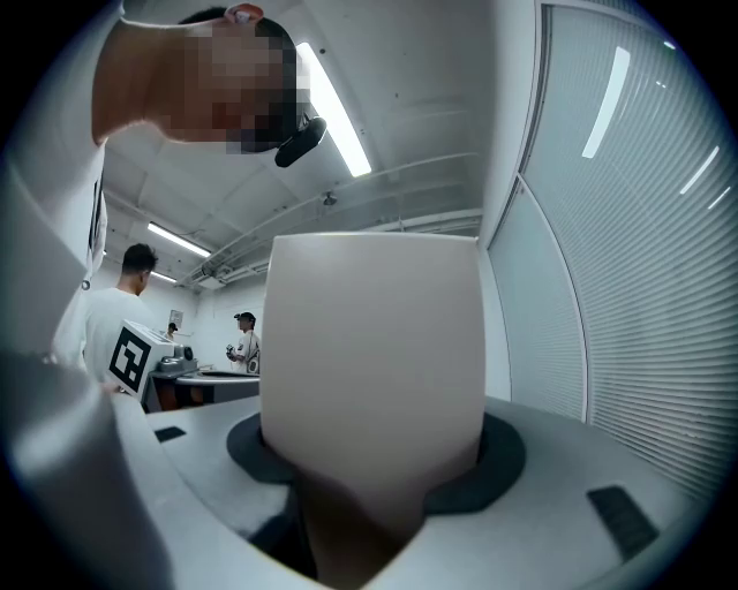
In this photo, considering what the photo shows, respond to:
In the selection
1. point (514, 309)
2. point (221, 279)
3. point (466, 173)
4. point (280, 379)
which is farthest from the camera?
point (221, 279)

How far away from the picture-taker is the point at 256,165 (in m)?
2.033

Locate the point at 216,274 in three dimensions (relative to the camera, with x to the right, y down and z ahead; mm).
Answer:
(-3855, -534, 3476)

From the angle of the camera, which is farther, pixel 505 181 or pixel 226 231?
pixel 226 231

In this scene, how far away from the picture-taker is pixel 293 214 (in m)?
2.880

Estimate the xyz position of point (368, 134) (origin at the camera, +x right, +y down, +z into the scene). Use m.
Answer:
(-0.032, -2.098, 1.765)

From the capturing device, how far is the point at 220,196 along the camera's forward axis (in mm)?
2300

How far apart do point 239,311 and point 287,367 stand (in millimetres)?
4711

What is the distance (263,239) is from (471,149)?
387.7 cm

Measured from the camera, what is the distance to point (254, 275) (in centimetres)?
371.1

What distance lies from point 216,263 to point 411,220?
15.483ft

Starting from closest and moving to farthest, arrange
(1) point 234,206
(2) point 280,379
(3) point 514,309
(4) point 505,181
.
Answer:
1. (2) point 280,379
2. (4) point 505,181
3. (3) point 514,309
4. (1) point 234,206

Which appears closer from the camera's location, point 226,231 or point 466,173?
point 466,173

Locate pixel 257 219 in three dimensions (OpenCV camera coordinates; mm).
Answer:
(-2336, -1586, 3050)

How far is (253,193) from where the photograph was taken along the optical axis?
8.113 feet

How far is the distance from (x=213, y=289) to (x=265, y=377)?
249.07 inches

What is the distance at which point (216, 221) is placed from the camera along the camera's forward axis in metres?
2.769

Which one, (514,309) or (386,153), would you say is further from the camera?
(386,153)

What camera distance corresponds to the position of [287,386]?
0.062 m

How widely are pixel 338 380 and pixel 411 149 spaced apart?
2.881 meters

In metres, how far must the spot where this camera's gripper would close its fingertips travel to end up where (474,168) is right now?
2.605

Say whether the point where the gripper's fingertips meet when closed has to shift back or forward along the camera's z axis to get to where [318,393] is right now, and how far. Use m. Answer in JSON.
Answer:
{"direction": "back", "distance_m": 0.045}

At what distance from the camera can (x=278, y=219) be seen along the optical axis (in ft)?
9.600

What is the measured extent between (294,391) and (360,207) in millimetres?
3074

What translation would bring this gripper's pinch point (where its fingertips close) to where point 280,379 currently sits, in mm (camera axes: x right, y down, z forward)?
(-30, -19, -45)

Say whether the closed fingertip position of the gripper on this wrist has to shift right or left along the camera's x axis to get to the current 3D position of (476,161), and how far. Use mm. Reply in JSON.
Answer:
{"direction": "right", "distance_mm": 1247}

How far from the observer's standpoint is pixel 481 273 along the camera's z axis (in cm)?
215.4
